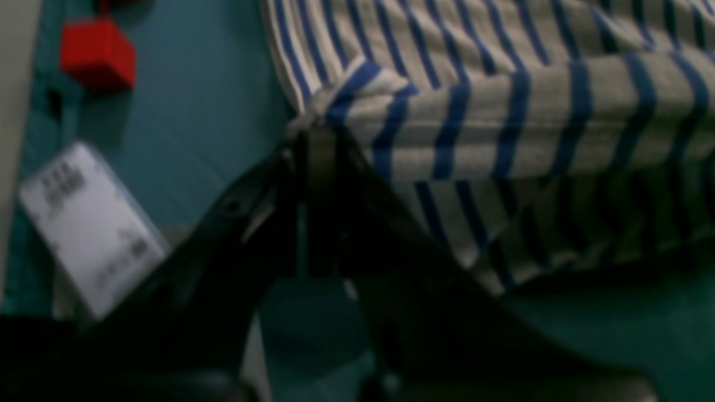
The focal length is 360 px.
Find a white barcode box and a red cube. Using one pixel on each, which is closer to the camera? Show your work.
White barcode box: pixel (106, 242), depth ≈ 19.2 cm
Red cube: pixel (97, 49), depth ≈ 21.5 cm
Compare the depths: 19.2 < 21.5
Closer: white barcode box
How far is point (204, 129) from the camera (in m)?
0.229
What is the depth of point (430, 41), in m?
0.228
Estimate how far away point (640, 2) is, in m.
0.217
